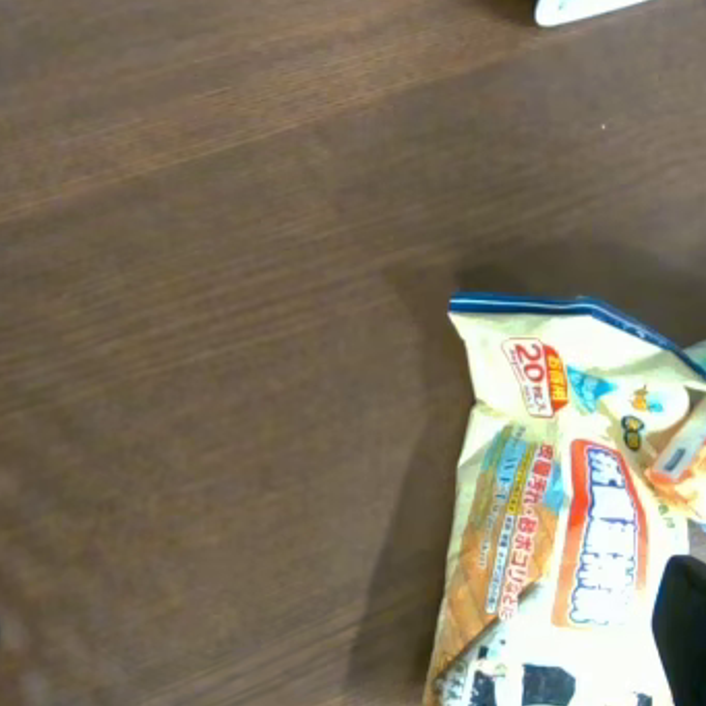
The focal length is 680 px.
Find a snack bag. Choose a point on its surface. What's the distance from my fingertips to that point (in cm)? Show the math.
Where the fingertips would meet: pixel (323, 598), depth ≈ 9.5 cm
Snack bag: pixel (568, 537), depth ≈ 29.3 cm
Forward = object depth − fingertip depth = 29.3 − 9.5 = 19.8 cm
Right of the fingertips ≈ 10.5 cm
Down from the fingertips ≈ 4.4 cm
Straight-line distance = √(forward² + right² + down²) = √(19.8² + 10.5² + 4.4²) = 22.8 cm
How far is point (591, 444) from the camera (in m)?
0.309
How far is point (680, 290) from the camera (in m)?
0.369
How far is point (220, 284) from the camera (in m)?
0.351
